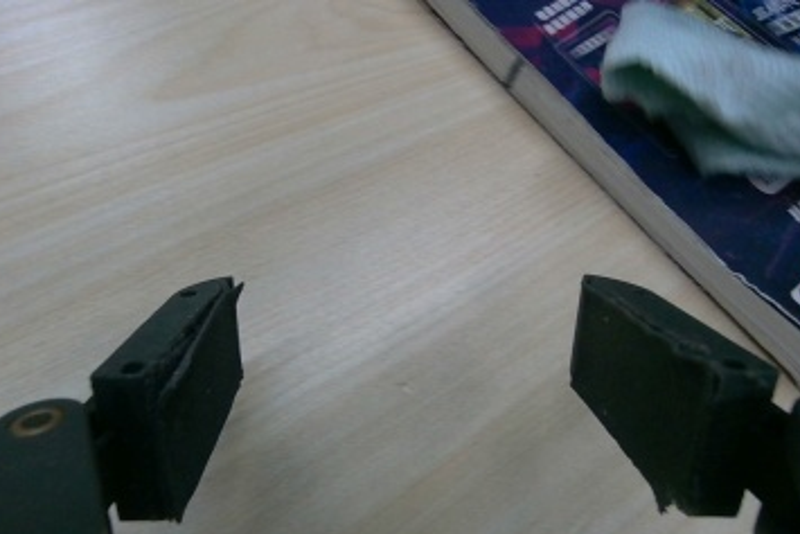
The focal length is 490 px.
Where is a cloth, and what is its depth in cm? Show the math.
Pixel: (749, 100)
Opposite edges: (707, 174), (750, 42)
Apparent size = √((750 − 707)² + (174 − 42)²) = 139 px
Real size ≈ 4.1 cm
Depth = focal length × real size / apparent size = 490 × 4.1 / 139 = 14.5 cm
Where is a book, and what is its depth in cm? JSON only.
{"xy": [753, 230], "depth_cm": 14.5}
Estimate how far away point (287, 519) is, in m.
0.10
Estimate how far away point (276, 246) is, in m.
0.14
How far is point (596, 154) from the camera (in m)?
0.15
